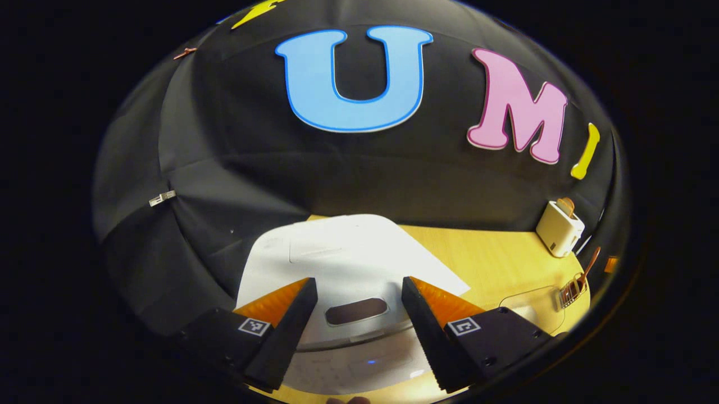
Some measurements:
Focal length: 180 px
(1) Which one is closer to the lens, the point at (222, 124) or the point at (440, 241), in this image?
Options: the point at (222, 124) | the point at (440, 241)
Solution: the point at (222, 124)
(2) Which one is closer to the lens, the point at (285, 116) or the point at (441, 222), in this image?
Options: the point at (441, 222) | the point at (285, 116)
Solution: the point at (285, 116)
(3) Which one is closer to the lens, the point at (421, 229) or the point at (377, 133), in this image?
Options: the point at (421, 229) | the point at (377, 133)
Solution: the point at (377, 133)
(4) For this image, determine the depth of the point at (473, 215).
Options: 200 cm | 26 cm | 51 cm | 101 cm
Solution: 51 cm
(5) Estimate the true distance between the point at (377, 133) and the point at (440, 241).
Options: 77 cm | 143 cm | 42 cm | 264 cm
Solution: 42 cm
